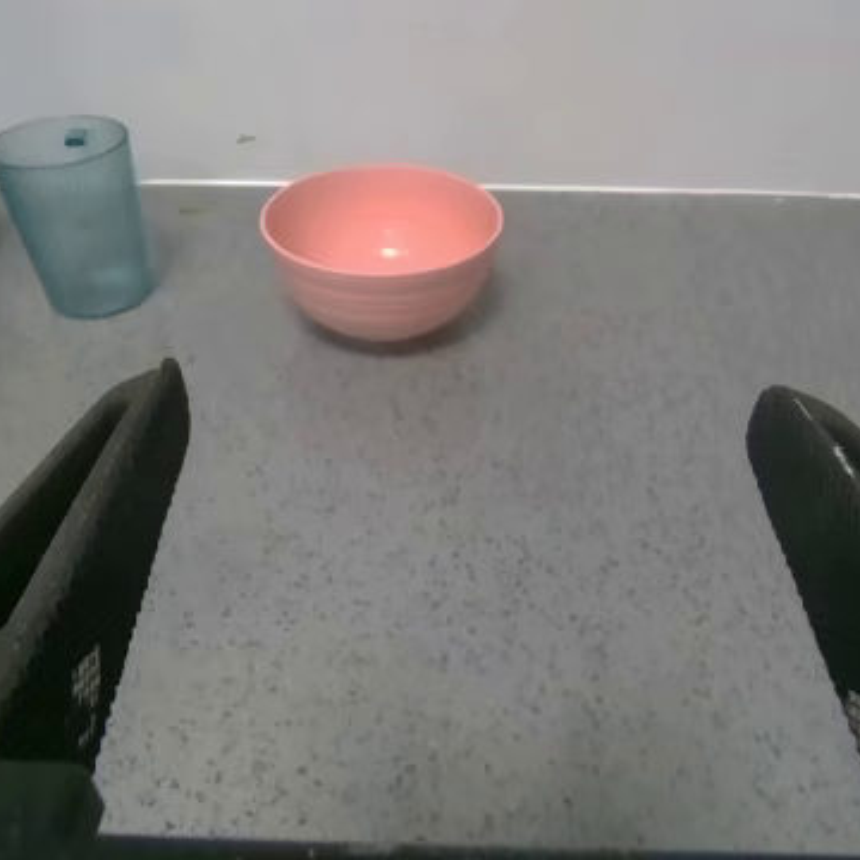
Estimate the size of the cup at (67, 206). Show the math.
Actual size ~ 13.2 cm
Edges: (52, 117), (87, 317)
Size in pixels = sqrt((87 - 52)**2 + (317 - 117)**2) = 203 px
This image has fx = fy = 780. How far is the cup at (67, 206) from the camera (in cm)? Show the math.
Distance from the camera = focal length * actual size / size in pixels = 780 * 13.2 / 203 = 50.7 cm
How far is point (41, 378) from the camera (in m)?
0.47
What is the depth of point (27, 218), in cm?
47.4
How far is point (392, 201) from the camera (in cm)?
53.3
